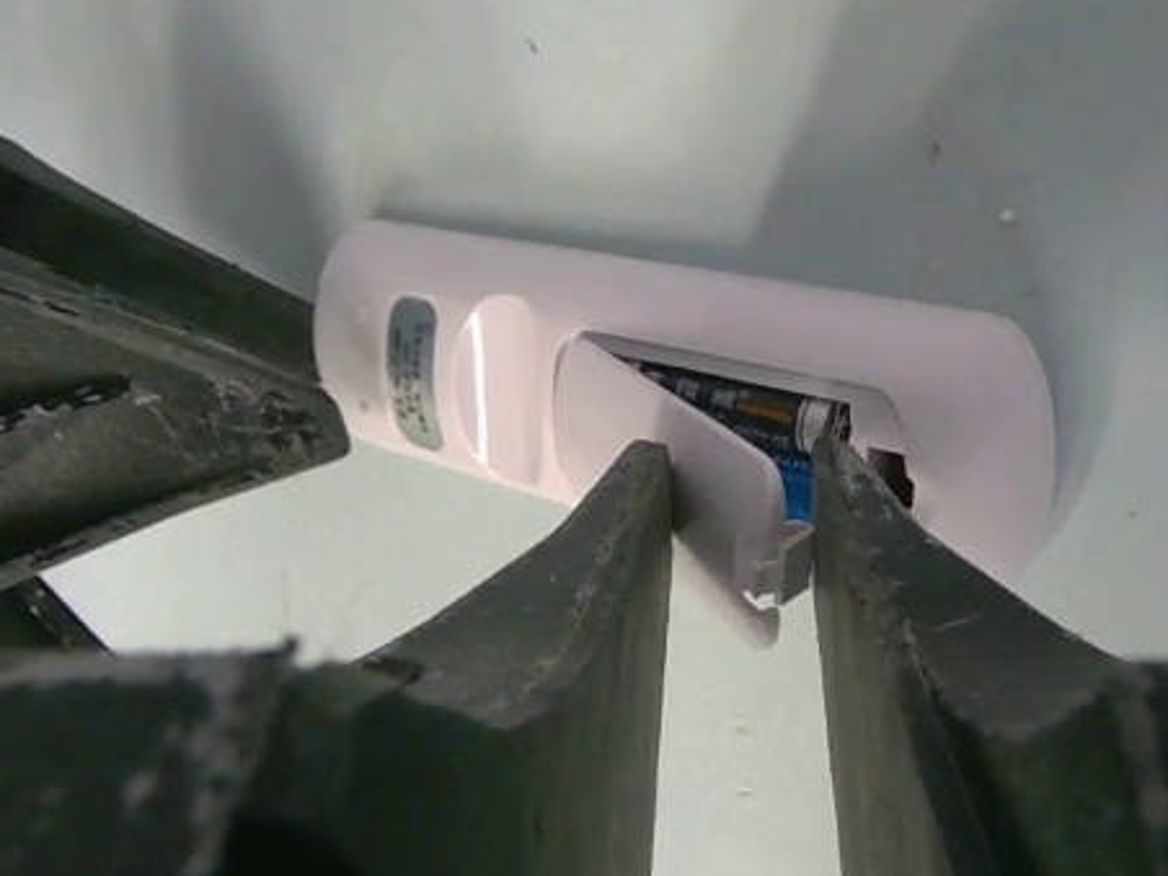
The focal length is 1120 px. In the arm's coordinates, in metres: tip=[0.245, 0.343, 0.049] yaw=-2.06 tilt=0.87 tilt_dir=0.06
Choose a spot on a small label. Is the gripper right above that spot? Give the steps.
Small label: at (412, 321)
Spot straight below the gripper: (741, 465)
Error right in the image ≈ -0.074 m
Error up in the image ≈ 0.012 m
Image right, in the arm's axes = (cos(yaw), sin(yaw)) = (cos(-2.06), sin(-2.06)) = (-0.470, -0.883)
Image up, in the arm's axes = (-sin(yaw), cos(yaw)) = (0.883, -0.470)
Move = error right × image right + error up × image up = -0.074 × (-0.470, -0.883) + 0.012 × (0.883, -0.470) = (0.045, 0.060) m
Target = tip + move = (0.245, 0.343) + (0.045, 0.060) = (0.290, 0.403) m
Length of the move = √(0.045² + 0.060²) = 0.075 m
Lined up (within 0.02 m)? 0.075 ≥ 0.02, so no
